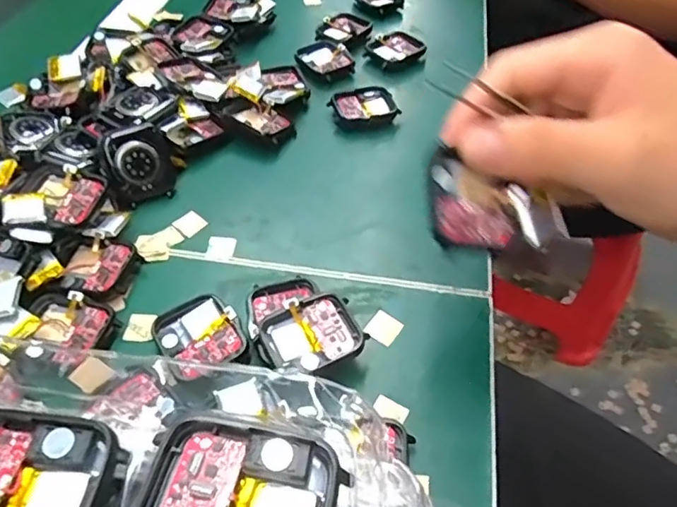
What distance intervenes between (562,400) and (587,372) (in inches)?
24.28

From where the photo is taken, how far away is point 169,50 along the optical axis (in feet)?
1.33

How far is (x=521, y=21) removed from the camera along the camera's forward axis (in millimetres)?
633

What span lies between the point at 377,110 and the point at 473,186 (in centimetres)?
18.7

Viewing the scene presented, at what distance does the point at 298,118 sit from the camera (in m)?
0.39

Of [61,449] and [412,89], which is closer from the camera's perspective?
[61,449]

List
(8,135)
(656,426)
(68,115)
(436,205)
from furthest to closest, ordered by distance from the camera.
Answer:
(656,426) → (68,115) → (8,135) → (436,205)

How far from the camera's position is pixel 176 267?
0.30 metres

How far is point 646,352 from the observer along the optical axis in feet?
3.50

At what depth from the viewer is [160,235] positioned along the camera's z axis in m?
0.31

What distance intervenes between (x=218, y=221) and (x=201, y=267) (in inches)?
1.43

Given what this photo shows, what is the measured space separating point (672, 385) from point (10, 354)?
1.11 m

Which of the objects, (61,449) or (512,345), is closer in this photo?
(61,449)

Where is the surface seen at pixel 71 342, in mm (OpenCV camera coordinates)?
(-128, 43, 257)

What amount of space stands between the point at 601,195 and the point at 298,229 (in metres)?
0.17

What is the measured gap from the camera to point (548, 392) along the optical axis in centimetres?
50.8

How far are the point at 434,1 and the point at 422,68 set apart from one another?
121 millimetres

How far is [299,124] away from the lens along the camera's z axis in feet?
1.26

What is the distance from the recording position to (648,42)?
202 millimetres

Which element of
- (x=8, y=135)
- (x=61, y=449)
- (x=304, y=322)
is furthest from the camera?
(x=8, y=135)

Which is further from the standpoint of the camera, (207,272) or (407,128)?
(407,128)

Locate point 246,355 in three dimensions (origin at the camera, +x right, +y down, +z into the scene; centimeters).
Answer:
(-4.4, 4.9, 25.6)

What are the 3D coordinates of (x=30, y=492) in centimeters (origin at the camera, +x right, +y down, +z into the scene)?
(-7.4, 5.8, 12.9)
